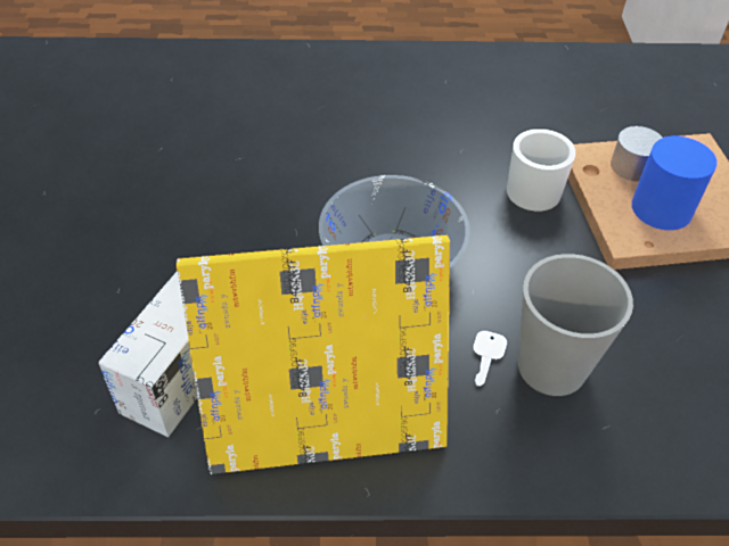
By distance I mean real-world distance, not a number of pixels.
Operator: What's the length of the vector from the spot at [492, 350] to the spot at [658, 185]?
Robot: 18.9 cm
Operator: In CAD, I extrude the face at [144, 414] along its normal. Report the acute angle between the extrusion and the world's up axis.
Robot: 90 deg
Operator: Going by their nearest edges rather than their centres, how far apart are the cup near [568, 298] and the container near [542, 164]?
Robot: 12.6 cm
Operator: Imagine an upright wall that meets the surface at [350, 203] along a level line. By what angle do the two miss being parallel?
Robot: 38 deg
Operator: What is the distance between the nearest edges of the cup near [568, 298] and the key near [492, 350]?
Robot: 1.1 cm
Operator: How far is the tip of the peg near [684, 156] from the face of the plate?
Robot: 5.7 cm
